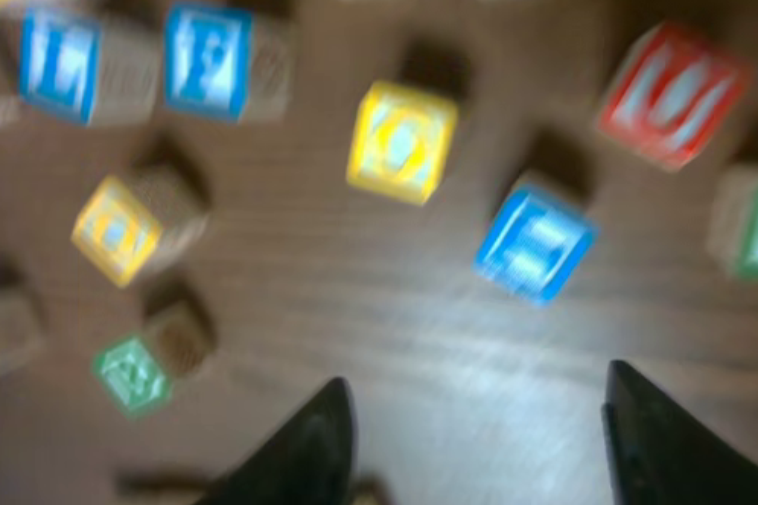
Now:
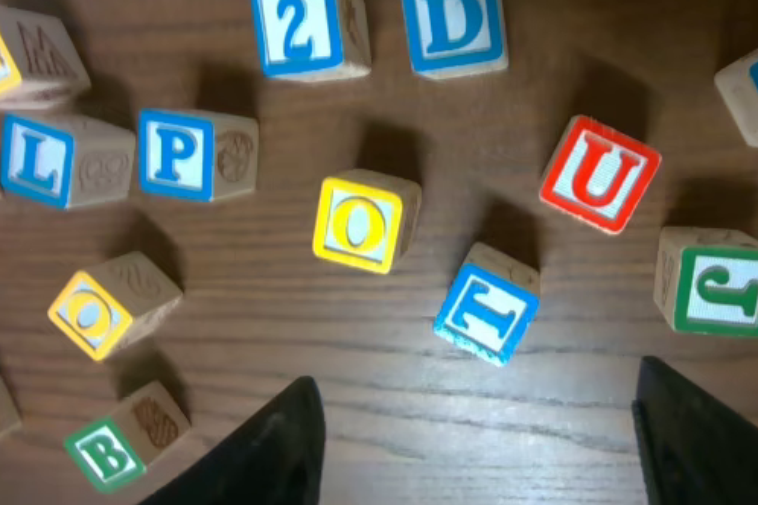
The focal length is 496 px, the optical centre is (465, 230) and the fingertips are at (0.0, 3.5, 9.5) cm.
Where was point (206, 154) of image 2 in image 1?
[241, 56]
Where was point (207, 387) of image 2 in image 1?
[234, 316]
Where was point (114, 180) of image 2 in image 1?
[139, 93]
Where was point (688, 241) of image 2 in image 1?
out of view
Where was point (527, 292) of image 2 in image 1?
[581, 225]
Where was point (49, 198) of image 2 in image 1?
[70, 114]
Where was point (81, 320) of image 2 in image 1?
[107, 237]
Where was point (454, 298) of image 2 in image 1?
[499, 230]
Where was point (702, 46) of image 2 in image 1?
out of view
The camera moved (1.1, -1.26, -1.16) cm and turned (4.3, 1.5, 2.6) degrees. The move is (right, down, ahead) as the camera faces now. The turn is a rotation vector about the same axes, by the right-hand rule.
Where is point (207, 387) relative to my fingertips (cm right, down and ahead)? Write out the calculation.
In image 1: (234, 316)
Lens distortion: small, but the shift is too small to rely on once the turn is undone
Depth by eye ≈ 23.5 cm
Right of the camera ≈ -12.4 cm
Down from the camera ≈ 7.5 cm
From the fingertips = (right, down, depth) − fingertips = (-12.4, 7.5, 23.5) − (0.0, 3.5, 9.5) = (-12.4, 4.0, 14.0) cm
Is that point where the fingertips would close? no
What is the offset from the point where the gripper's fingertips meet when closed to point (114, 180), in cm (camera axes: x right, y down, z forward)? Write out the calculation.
In image 1: (139, 93)
Lens distortion: small
Corrected for the turn = (139, 93) rotated by (-4.3, -1.5, -2.6) degrees = (121, 145)
Disparity in y = 145 − 180 = -35 px
Pixels from centre = 145 − 230 = -85 px
Depth = (focal length × move down − pixels from centre × move ahead) ÷ disparity = (496 × (-1.26) − (-85) × (-1.16)) ÷ (-35) = (-624.96 − 98.6) ÷ (-35) = -723.56 ÷ (-35) = 20.7 cm
Right of the camera ≈ -14.8 cm
Down from the camera ≈ -2.1 cm
From the fingertips = (right, down, depth) − fingertips = (-14.8, -2.1, 20.7) − (0.0, 3.5, 9.5) = (-14.8, -5.6, 11.2) cm
Is that point where the fingertips would close? no
